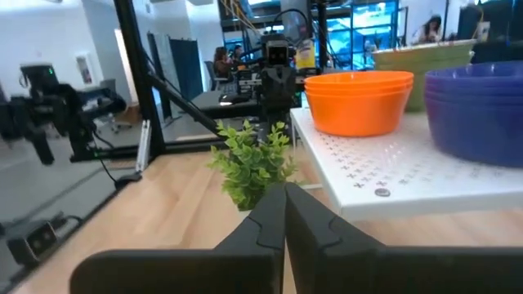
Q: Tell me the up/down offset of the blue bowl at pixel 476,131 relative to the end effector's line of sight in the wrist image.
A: Up: 0.1 centimetres
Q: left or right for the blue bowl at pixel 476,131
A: Right
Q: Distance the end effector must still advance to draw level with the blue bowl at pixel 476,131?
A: 8.7 centimetres
